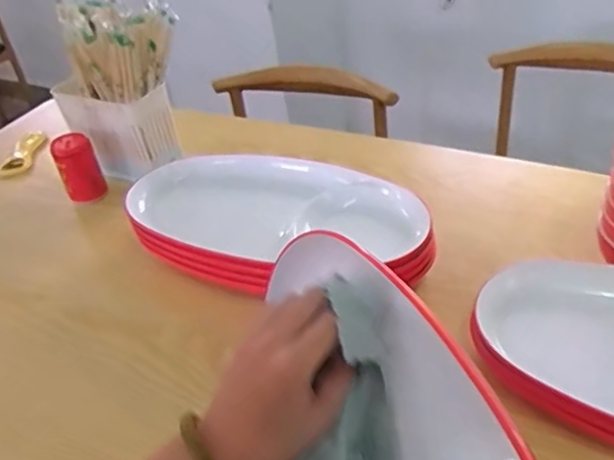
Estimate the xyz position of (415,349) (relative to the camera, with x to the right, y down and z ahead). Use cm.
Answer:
(7.2, 7.9, 39.3)

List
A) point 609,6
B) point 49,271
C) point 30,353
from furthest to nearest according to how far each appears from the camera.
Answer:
point 609,6 > point 49,271 > point 30,353

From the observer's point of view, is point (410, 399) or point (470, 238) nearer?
point (410, 399)

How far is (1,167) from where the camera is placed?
898mm

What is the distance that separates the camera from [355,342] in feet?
1.34

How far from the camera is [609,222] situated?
54.9 cm

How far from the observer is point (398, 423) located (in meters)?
0.41

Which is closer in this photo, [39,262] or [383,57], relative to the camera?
[39,262]

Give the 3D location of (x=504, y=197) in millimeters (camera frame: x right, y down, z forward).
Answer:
(245, -40, 723)

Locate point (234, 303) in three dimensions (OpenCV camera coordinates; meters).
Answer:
(-0.072, 0.074, 0.612)

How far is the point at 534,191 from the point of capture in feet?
2.37

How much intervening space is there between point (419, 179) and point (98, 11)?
1.475 feet

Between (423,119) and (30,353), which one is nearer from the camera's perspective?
(30,353)

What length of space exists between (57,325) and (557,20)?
1.41 m

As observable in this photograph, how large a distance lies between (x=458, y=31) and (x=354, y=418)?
4.608 ft

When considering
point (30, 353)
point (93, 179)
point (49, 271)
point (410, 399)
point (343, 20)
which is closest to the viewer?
point (410, 399)

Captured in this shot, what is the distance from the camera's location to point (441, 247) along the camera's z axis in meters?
0.67

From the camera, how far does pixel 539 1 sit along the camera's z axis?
148.8cm

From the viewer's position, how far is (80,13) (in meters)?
0.74

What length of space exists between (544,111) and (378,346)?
1.14 m

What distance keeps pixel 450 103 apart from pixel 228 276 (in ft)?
4.24

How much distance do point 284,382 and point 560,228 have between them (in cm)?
43.6

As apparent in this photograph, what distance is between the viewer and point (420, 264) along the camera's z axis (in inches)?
22.90
